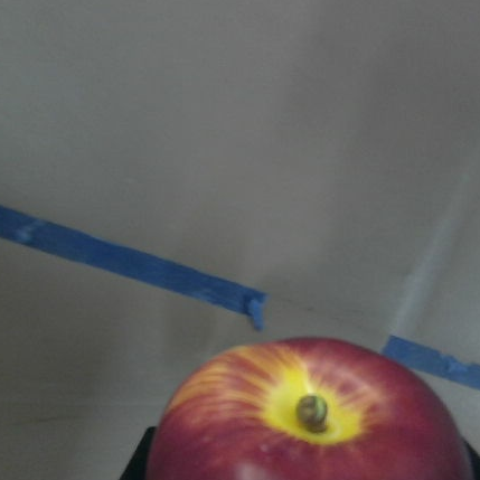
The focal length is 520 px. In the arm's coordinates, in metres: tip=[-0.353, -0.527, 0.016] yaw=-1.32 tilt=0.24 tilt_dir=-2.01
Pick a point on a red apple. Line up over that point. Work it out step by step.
Red apple: at (307, 429)
Spot straight below the gripper: (284, 413)
Error right in the image ≈ -0.007 m (measured parallel to the ground, though from here the point appears right of the landing spot)
Error up in the image ≈ 0.026 m (measured parallel to the ground, though from here the point appears below the landing spot)
Image right, in the arm's axes = (cos(yaw), sin(yaw)) = (cos(-1.32), sin(-1.32)) = (0.248, -0.969)
Image up, in the arm's axes = (-sin(yaw), cos(yaw)) = (0.969, 0.248)
Move = error right · image right + error up · image up = -0.007 · (0.248, -0.969) + 0.026 · (0.969, 0.248) = (0.023, 0.013) m
Target = tip + move = (-0.353, -0.527) + (0.023, 0.013) = (-0.330, -0.514) m
Length of the move = √(0.023² + 0.013²) = 0.026 m
Lined up before the move (within 0.02 m)? 0.026 ≥ 0.02, so no
